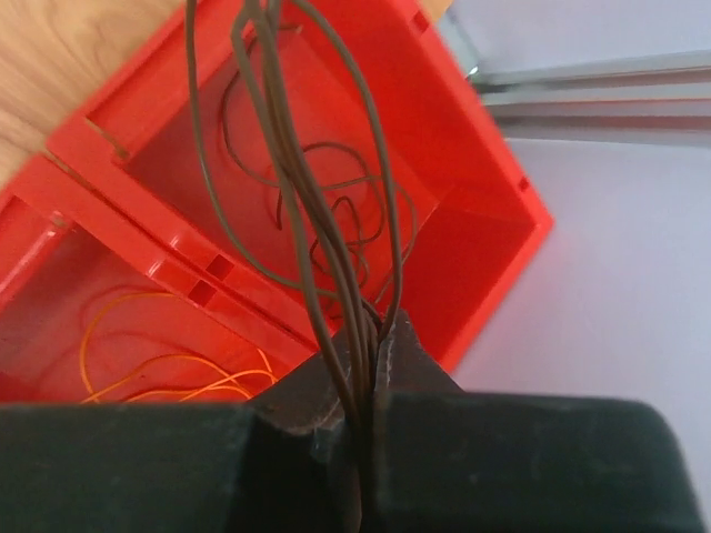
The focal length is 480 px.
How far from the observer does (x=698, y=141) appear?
208 mm

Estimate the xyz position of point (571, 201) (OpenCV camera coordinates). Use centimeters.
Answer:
(11.4, -3.4, 24.1)

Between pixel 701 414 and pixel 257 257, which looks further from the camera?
pixel 257 257

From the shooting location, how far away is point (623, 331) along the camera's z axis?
0.609 feet

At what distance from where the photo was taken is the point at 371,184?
0.264 m

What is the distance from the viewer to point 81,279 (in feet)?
0.685

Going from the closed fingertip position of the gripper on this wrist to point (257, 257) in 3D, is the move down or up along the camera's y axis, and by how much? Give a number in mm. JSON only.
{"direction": "up", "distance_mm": 22}

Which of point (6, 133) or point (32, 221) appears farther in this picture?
point (6, 133)

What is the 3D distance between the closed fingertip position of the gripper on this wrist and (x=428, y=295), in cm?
11.1

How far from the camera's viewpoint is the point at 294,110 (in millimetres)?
234

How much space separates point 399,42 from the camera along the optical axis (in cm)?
18.0

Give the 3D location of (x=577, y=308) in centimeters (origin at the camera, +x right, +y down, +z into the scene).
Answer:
(9.9, 1.9, 20.5)

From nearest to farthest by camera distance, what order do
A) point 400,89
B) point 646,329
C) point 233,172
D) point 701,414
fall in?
1. point 701,414
2. point 646,329
3. point 400,89
4. point 233,172

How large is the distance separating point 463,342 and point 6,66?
214 millimetres

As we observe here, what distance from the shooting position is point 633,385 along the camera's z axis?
171mm

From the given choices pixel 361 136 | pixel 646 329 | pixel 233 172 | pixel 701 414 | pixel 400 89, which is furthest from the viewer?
pixel 361 136

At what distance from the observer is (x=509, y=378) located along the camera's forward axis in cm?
20.9

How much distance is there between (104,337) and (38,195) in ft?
0.267

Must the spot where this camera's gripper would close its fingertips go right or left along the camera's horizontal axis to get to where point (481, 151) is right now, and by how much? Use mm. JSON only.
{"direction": "right", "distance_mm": 50}

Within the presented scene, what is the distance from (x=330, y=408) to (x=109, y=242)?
109 mm

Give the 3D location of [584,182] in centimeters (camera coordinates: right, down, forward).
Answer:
(12.2, -4.4, 24.3)

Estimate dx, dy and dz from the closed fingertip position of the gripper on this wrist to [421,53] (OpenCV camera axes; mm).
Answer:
(19, -97, 28)

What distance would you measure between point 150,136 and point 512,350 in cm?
17.2

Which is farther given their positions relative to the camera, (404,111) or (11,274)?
(404,111)

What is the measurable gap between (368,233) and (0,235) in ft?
0.538

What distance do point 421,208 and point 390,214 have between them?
0.075m

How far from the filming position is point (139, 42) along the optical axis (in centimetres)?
19.8
